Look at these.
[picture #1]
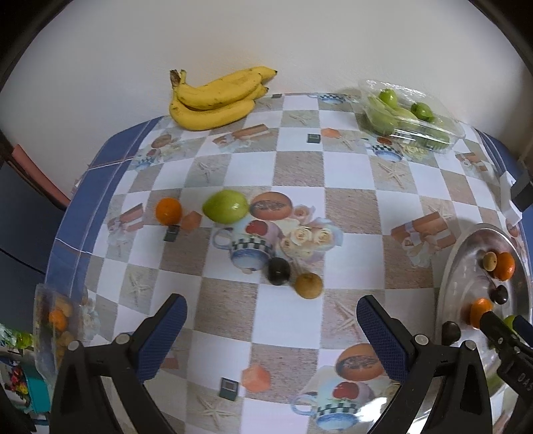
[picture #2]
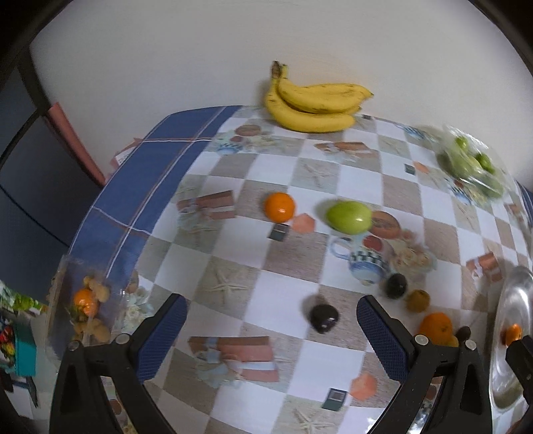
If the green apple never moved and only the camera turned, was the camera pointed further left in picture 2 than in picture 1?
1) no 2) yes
2
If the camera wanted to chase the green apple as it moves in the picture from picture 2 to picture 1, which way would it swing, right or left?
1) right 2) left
2
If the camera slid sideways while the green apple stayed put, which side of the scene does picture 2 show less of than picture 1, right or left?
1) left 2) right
2
